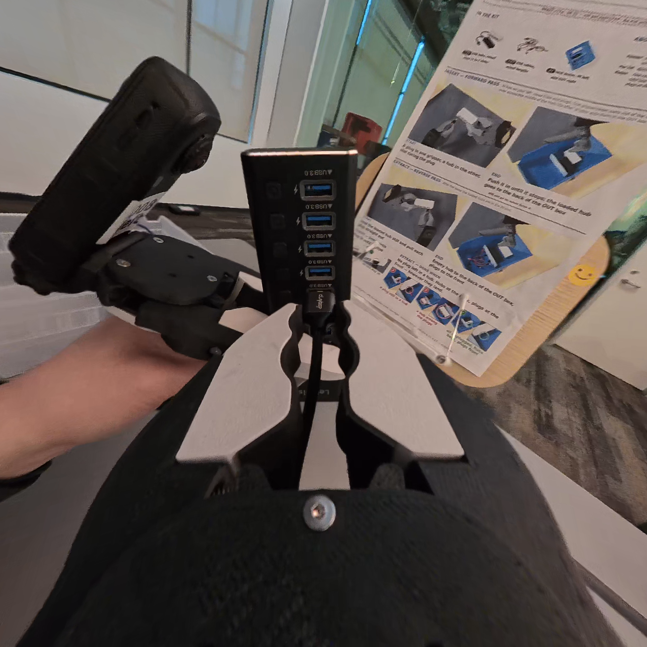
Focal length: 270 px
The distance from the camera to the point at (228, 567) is four centimetres.
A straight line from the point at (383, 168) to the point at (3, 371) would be fifty-four centimetres long.
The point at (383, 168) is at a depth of forty-one centimetres.
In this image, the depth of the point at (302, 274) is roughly fourteen centimetres.
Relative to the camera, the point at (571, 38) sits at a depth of thirty-one centimetres.
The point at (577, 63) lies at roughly thirty-one centimetres from the camera.
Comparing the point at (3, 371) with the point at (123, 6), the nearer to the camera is the point at (3, 371).
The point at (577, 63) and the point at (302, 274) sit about forty-three centimetres from each other.
